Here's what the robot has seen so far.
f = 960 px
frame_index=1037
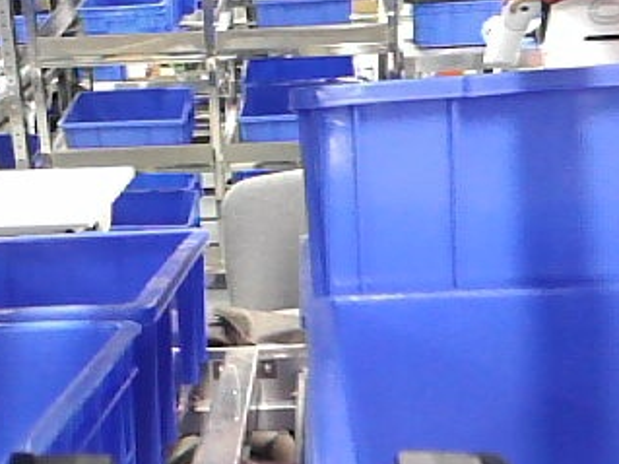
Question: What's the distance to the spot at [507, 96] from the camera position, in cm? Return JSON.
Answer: {"answer_cm": 63.3}

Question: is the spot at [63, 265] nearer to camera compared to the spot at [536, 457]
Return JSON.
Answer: {"answer": false}

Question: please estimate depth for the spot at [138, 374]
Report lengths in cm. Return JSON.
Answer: {"answer_cm": 63.4}

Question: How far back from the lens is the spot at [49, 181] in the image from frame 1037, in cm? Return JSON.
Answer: {"answer_cm": 201.6}

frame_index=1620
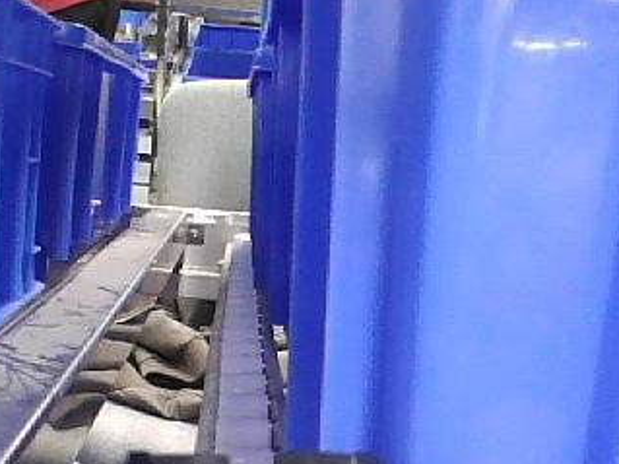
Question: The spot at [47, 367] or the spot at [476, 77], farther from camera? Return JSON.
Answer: {"answer": "spot at [47, 367]"}

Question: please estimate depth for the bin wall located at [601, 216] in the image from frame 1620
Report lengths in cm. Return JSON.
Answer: {"answer_cm": 16.3}

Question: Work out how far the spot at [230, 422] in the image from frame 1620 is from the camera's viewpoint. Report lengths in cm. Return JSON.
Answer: {"answer_cm": 38.8}

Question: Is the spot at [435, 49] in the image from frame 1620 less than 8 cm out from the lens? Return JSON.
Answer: {"answer": false}

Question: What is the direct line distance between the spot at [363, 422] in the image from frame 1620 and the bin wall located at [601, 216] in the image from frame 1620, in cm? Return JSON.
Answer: {"answer_cm": 6.6}

